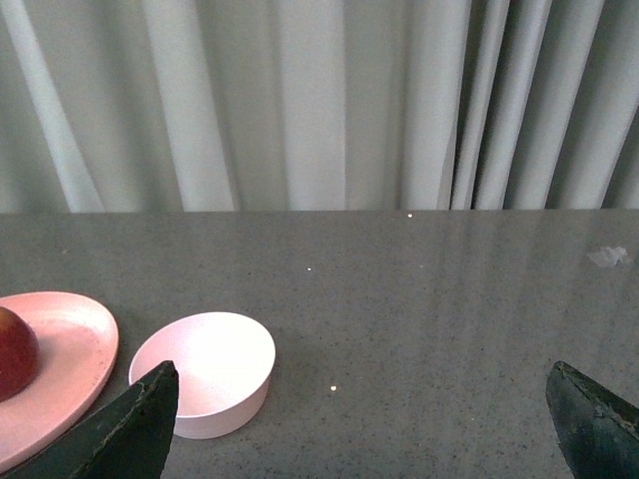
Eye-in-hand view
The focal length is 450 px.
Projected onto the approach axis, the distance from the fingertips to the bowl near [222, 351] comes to 25.7 cm.
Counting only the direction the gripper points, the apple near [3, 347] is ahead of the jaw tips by 21.4 cm.
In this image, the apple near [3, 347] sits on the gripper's left.
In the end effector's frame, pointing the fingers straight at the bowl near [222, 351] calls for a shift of 10.9 cm to the left and 21.0 cm down.
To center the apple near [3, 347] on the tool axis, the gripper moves 28.0 cm to the left and 17.0 cm down.
